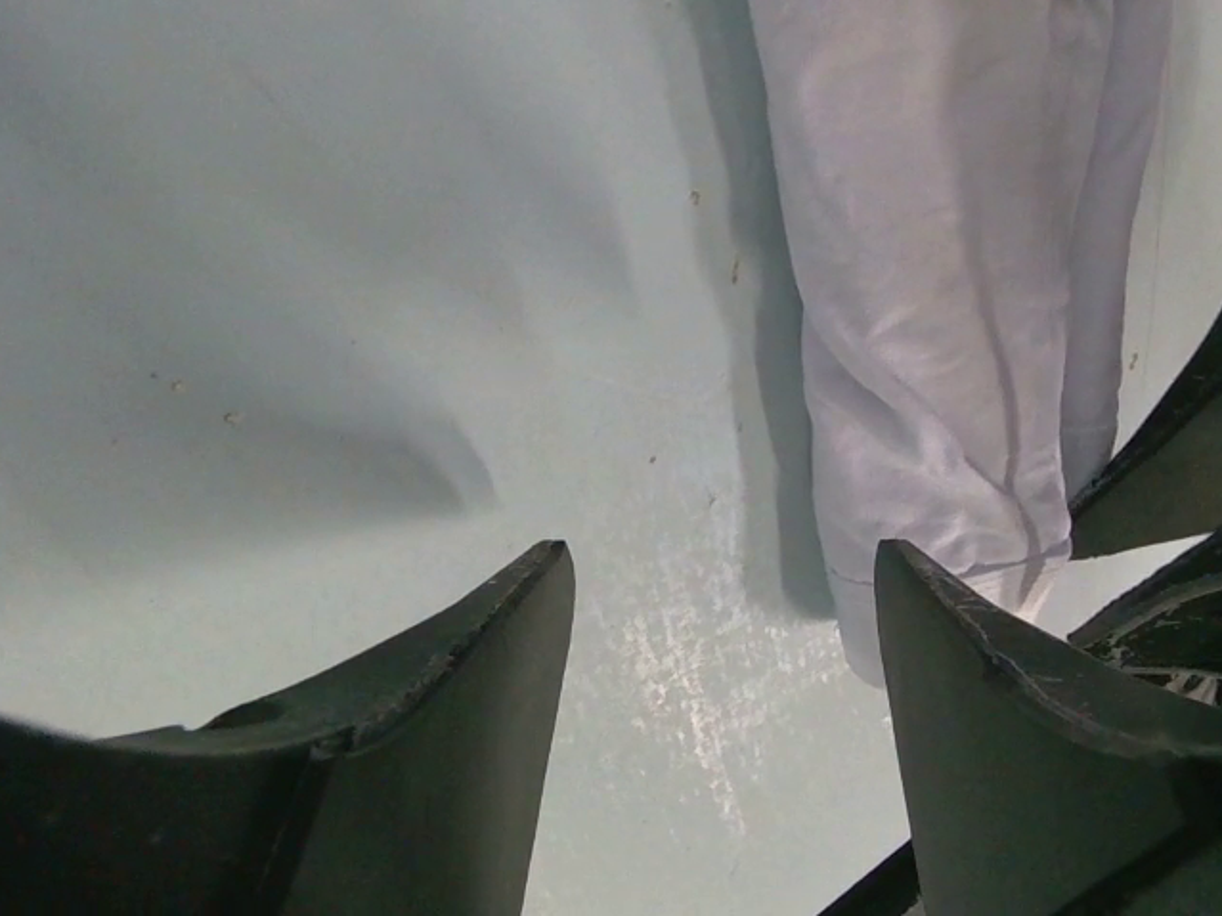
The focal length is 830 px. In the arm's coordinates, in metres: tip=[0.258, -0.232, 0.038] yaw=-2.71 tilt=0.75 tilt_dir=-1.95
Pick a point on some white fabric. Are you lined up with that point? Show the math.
White fabric: at (953, 127)
Spot straight below the gripper: (639, 503)
Gap right in the image ≈ 0.056 m
Gap up in the image ≈ 0.073 m
Image right, in the arm's axes = (cos(yaw), sin(yaw)) = (cos(-2.71), sin(-2.71)) = (-0.908, -0.418)
Image up, in the arm's axes = (-sin(yaw), cos(yaw)) = (0.418, -0.908)
Move = gap right × image right + gap up × image up = 0.056 × (-0.908, -0.418) + 0.073 × (0.418, -0.908) = (-0.020, -0.090) m
New position = tip + move = (0.258, -0.232) + (-0.020, -0.090) = (0.238, -0.322) m
Length of the move = √((-0.020)² + (-0.090)²) = 0.092 m
Lined up (within 0.02 m)? 0.092 ≥ 0.02, so no
